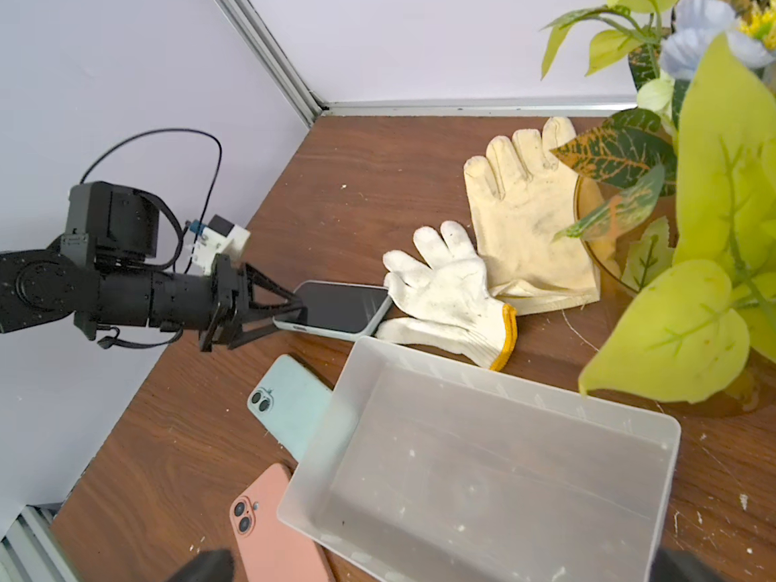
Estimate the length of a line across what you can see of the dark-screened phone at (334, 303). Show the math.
Actual span ≈ 7.2 cm
Edges: (331, 338), (336, 282)
Span in pixels = √((336 − 331)² + (338 − 282)²) = 56 px
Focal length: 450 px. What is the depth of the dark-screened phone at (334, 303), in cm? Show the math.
Depth = focal length × actual span / span in pixels = 450 × 7.2 / 56 = 57.9 cm
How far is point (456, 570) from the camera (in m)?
0.367
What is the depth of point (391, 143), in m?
0.692
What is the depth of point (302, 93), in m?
0.773
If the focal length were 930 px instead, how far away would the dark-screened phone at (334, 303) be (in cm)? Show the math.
Depth = focal length × actual span / span in pixels = 930 × 7.2 / 56 = 119.6 cm
